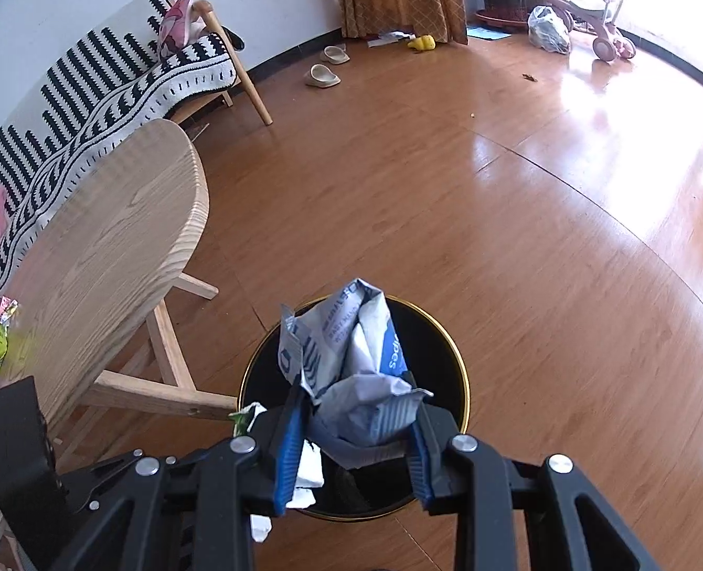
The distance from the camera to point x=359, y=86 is 1.201 m.
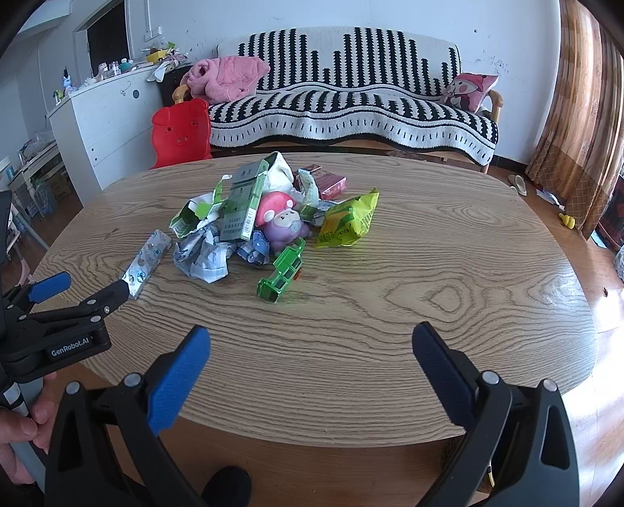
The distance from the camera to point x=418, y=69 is 1.097 m.
